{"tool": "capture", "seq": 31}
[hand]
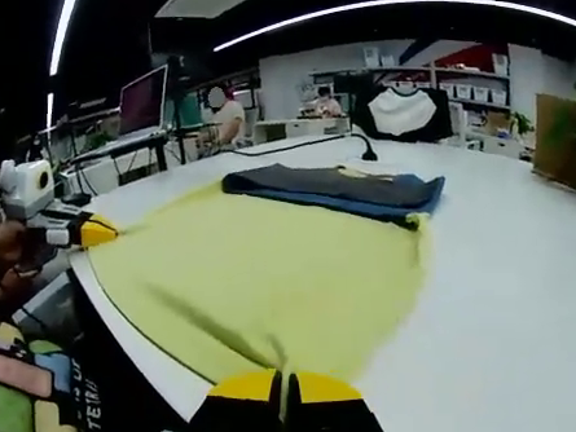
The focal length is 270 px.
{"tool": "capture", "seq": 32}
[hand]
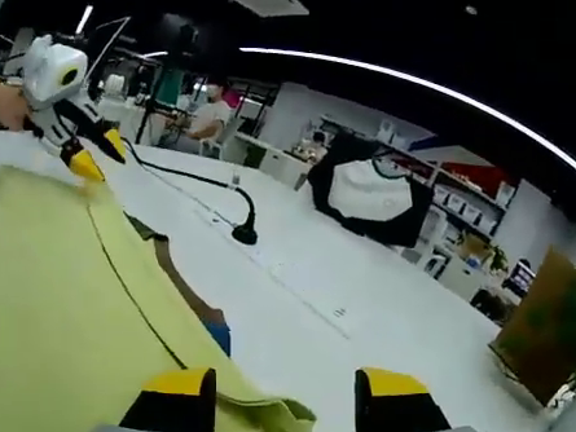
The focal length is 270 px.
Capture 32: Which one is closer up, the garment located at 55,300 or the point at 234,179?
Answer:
garment located at 55,300
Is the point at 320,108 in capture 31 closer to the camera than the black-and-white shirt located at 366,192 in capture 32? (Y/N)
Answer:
N
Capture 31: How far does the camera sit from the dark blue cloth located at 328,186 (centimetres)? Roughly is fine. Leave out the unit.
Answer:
39
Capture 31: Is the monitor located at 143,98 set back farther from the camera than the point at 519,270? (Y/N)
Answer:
Y
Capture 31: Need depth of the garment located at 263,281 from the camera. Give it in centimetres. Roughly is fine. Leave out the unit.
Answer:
19
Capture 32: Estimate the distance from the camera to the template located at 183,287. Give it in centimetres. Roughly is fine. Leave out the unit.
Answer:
22
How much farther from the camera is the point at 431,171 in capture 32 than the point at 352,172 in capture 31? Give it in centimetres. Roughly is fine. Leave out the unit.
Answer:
399
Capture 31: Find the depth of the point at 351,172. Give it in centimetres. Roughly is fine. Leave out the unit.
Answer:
47
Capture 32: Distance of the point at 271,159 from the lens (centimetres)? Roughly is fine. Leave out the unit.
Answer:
357
